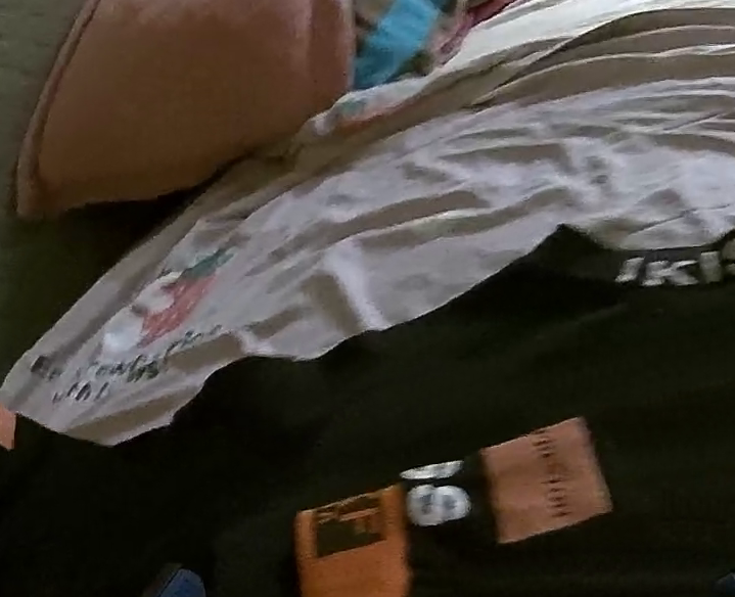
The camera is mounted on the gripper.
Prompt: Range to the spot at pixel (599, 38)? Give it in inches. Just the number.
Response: 20.6

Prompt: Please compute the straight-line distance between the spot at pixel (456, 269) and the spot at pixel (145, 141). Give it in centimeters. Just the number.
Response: 45.8

